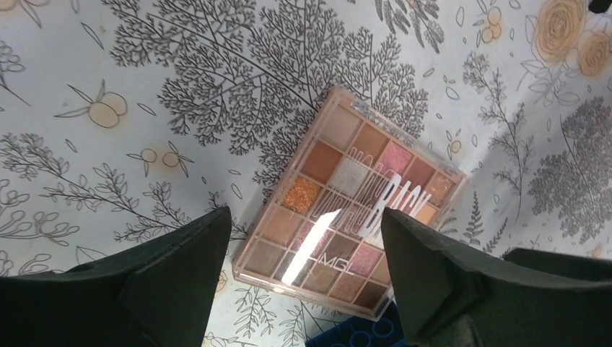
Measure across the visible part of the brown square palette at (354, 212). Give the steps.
True span ≈ 11.2 cm
Edges: (304, 299), (402, 132)
Span in the image = √((402 - 304)² + (299 - 132)²) = 194 px
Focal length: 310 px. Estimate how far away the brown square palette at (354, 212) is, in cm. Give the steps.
Distance = focal length × true span / span in the image = 310 × 11.2 / 194 = 17.9 cm
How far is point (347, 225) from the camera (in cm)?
17.8
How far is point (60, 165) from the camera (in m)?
0.124
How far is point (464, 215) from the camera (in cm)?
20.7
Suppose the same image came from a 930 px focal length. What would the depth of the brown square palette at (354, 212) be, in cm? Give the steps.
Distance = focal length × true span / span in the image = 930 × 11.2 / 194 = 53.7 cm
